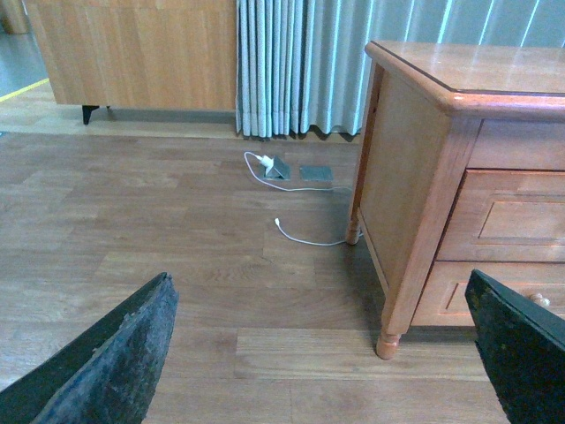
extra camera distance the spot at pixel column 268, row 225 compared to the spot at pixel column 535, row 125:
644 millimeters
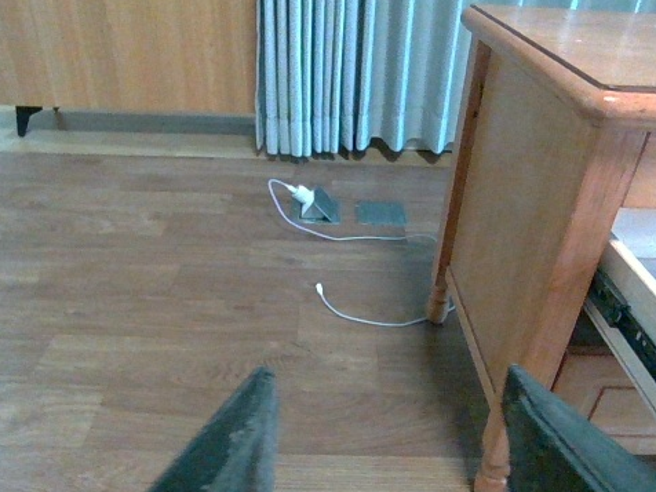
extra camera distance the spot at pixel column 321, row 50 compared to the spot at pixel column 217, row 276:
369 millimeters
